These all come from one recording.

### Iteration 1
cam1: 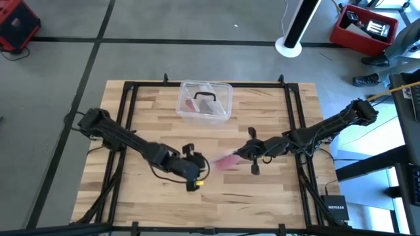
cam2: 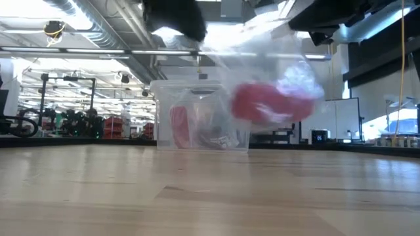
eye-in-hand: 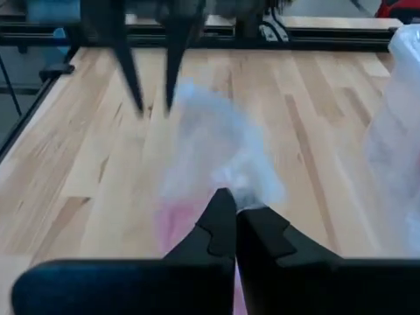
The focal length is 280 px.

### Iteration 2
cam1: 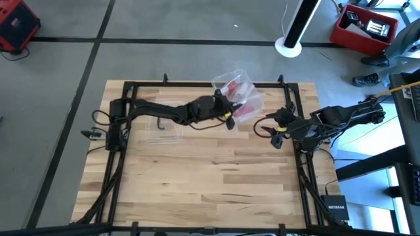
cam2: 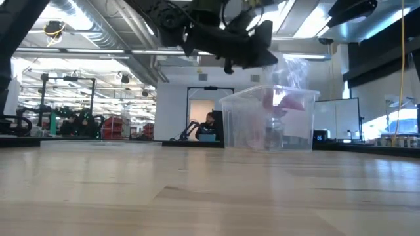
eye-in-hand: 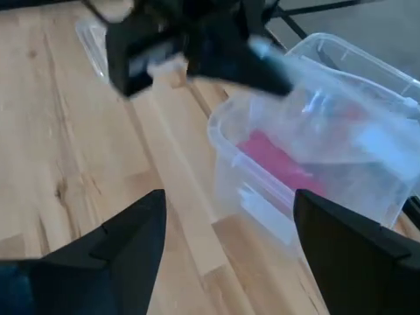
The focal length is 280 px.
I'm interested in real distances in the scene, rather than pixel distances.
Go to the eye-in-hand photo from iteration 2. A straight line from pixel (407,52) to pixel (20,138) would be 252.1 cm long.
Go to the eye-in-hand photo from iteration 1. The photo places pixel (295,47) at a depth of 59.4 cm.
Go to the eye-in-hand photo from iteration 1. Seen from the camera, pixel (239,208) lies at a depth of 8.7 cm.
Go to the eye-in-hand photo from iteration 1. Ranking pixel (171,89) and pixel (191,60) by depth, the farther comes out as pixel (191,60).
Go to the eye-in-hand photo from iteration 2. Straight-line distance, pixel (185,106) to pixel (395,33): 243.0 cm.
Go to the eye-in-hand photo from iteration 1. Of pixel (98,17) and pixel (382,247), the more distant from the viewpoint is pixel (382,247).
